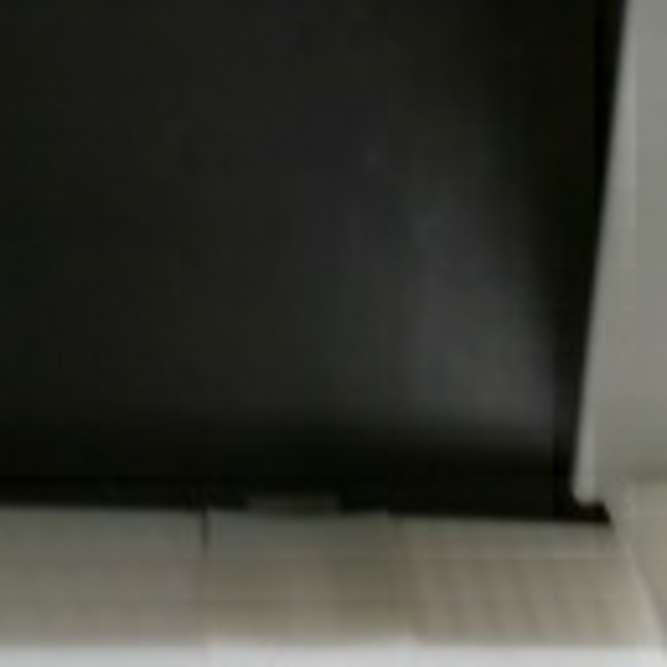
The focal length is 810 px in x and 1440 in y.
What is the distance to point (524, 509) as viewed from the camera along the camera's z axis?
0.23 metres

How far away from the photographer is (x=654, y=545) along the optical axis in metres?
0.23

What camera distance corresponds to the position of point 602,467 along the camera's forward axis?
23.4 cm

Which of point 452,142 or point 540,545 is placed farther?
point 540,545

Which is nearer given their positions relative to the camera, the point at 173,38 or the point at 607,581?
the point at 173,38

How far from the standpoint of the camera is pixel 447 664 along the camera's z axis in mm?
204

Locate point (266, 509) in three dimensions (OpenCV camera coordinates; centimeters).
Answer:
(-1.8, 2.7, 22.1)

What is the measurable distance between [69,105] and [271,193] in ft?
0.16

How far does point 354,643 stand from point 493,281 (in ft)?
0.21

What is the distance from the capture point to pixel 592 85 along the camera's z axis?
20.2cm

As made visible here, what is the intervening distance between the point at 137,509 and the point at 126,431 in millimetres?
13

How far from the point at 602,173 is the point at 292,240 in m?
0.08

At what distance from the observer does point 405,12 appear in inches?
7.49

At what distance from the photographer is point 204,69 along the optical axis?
187 mm

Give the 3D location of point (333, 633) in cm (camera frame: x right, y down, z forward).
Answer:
(0.0, 4.2, 20.1)

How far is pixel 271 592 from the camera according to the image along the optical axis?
0.675 ft

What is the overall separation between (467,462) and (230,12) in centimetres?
9.6

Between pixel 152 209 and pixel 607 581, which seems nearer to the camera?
pixel 152 209

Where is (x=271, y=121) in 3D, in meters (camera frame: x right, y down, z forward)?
(-0.015, -0.028, 0.192)

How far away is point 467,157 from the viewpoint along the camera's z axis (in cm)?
20.2
